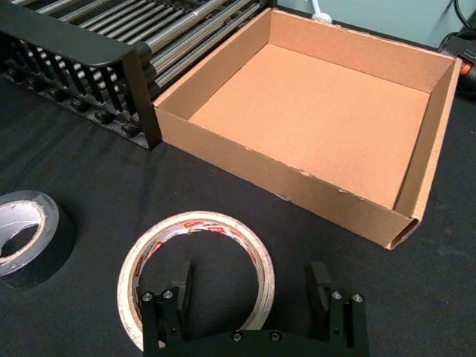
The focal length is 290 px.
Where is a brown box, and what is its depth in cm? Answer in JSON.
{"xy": [324, 114], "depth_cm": 27.5}
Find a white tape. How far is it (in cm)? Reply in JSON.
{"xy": [189, 222], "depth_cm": 20.4}
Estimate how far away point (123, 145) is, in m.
0.254
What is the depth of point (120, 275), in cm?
18.0
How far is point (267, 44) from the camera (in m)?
0.351
